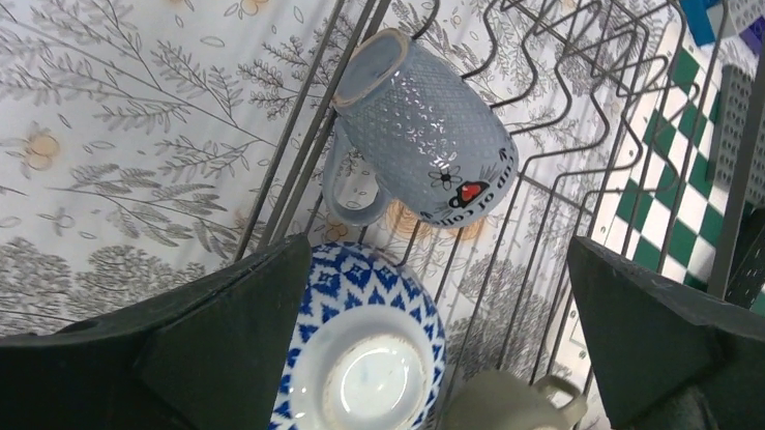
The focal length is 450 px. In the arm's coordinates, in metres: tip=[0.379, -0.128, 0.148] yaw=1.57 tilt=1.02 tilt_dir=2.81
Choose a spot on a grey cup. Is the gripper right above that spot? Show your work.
Grey cup: pixel (418, 144)
Going straight down, the gripper lands at: (331, 233)
Error right in the image ≈ 0.014 m
Error up in the image ≈ 0.042 m
Image right, in the arm's axes = (cos(yaw), sin(yaw)) = (cos(1.57), sin(1.57)) = (0.001, 1.000)
Image up, in the arm's axes = (-sin(yaw), cos(yaw)) = (-1.000, 0.001)
Move = error right × image right + error up × image up = 0.014 × (0.001, 1.000) + 0.042 × (-1.000, 0.001) = (-0.042, 0.014) m
Goal = tip + move = (0.379, -0.128) + (-0.042, 0.014) = (0.337, -0.114) m
Distance to move = √((-0.042)² + 0.014²) = 0.044 m
Lined up (within 0.02 m)? 0.044 ≥ 0.02, so no
